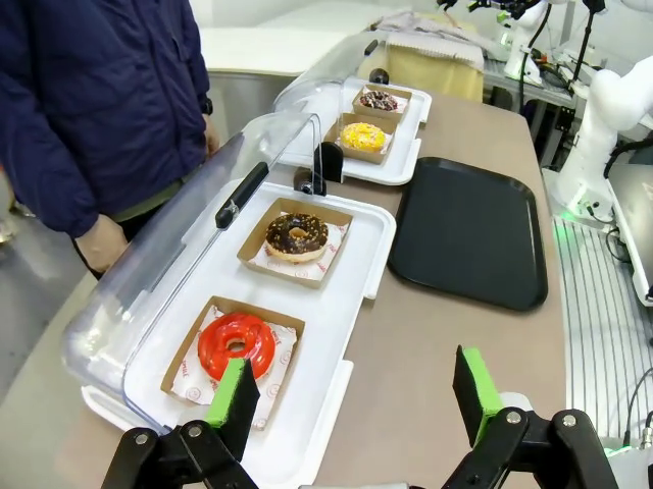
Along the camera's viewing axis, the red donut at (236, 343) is 16.7 in out.
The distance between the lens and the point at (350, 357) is 17.5 in.
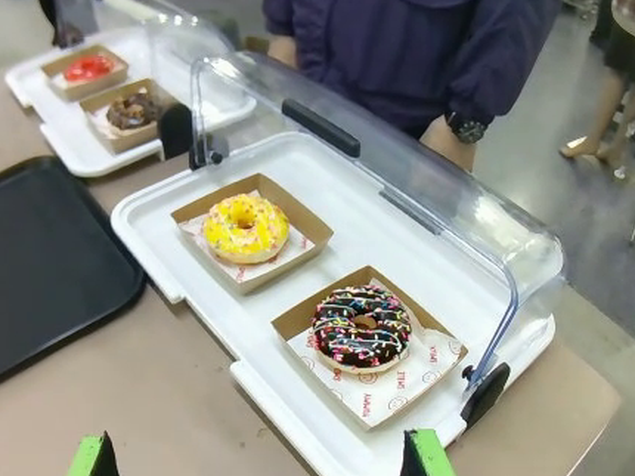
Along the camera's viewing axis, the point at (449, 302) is 22.2 in out.
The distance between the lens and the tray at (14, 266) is 22.2 in.
